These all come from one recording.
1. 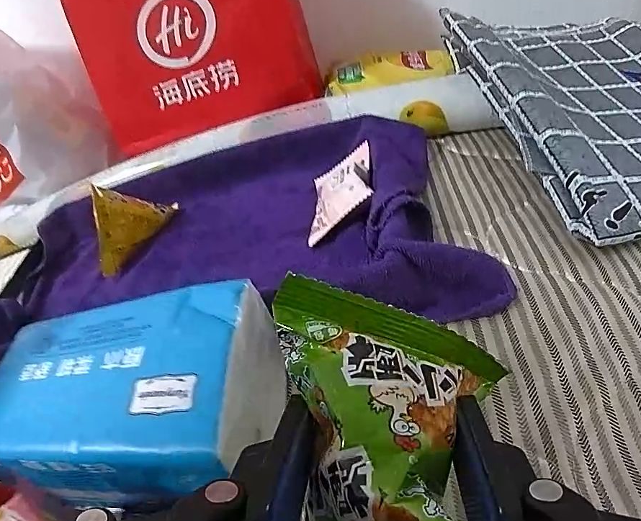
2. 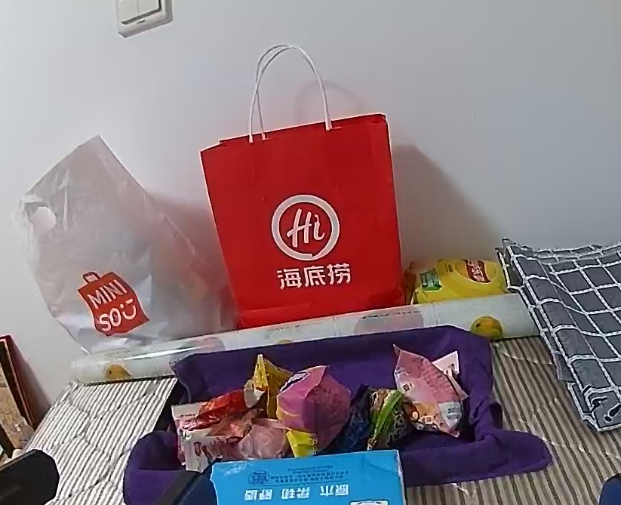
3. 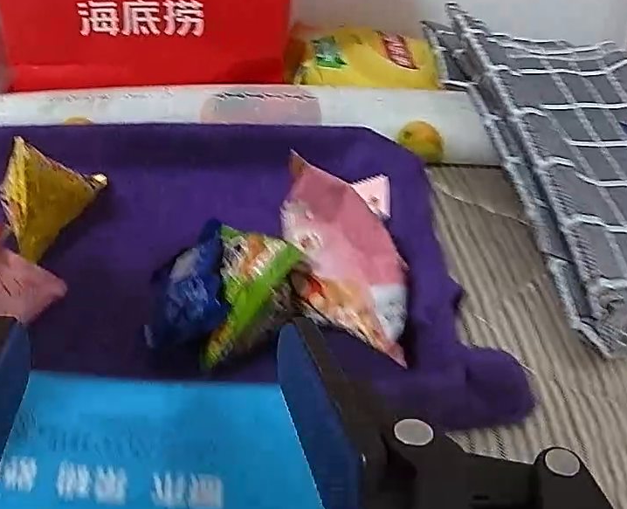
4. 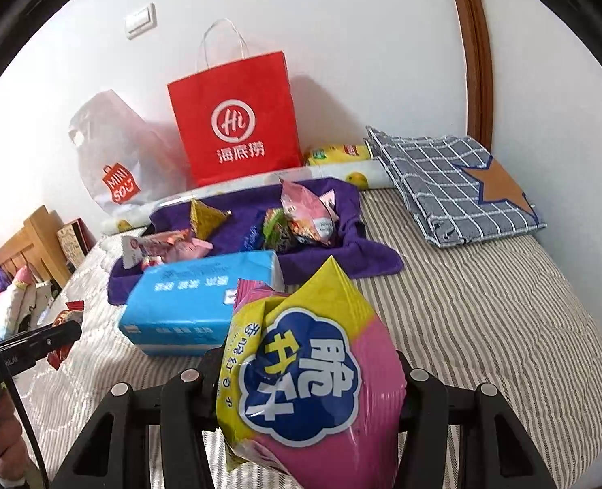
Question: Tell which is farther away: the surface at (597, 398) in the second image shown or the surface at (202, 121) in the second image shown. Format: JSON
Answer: {"estimate": "surface at (202, 121) in the second image shown"}

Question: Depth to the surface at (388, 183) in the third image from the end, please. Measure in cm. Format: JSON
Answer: {"estimate_cm": 53.4}

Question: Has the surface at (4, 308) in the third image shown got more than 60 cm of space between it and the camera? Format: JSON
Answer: {"estimate": false}

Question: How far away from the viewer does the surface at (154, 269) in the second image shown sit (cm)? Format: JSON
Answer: {"estimate_cm": 57.7}

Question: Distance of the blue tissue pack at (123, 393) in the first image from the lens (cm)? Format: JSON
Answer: {"estimate_cm": 14.9}

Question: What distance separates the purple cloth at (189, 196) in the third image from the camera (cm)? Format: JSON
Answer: {"estimate_cm": 33.4}

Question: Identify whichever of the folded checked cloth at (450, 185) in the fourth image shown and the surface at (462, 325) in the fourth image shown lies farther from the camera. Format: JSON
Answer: {"estimate": "folded checked cloth at (450, 185) in the fourth image shown"}

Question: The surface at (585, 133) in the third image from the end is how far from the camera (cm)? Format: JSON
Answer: {"estimate_cm": 60.3}

